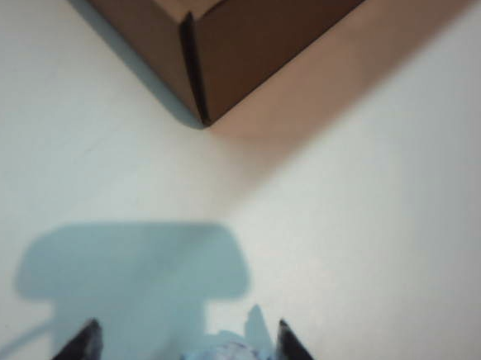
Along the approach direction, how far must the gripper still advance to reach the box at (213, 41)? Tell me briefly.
4.8 centimeters or so.

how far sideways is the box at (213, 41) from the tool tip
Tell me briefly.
Just about 0.6 centimeters right.

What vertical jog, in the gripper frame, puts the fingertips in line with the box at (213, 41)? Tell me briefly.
A correction of 6.3 centimeters up.

